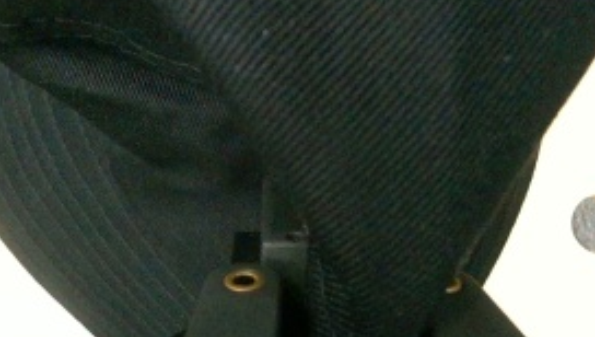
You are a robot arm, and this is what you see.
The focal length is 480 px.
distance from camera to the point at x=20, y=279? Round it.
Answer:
The z-distance from the camera to the point at x=20, y=279 is 34 cm.
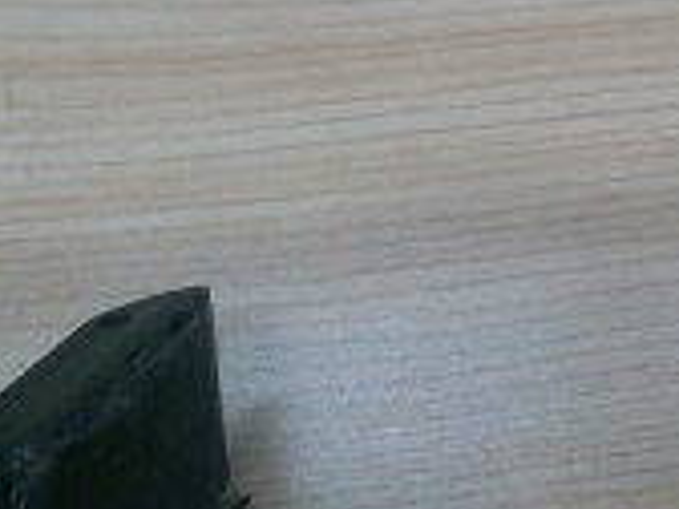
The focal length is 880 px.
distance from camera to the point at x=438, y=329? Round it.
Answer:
The z-distance from the camera to the point at x=438, y=329 is 13 cm.
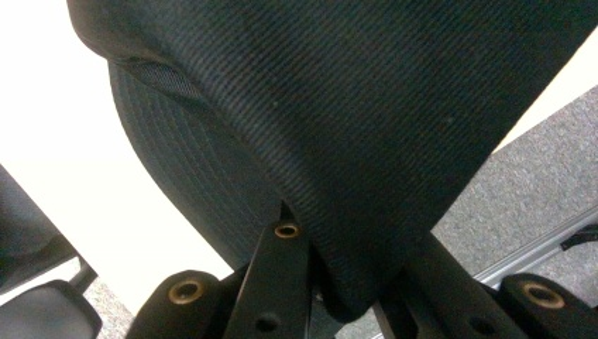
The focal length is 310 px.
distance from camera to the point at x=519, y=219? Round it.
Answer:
The z-distance from the camera to the point at x=519, y=219 is 103 cm.
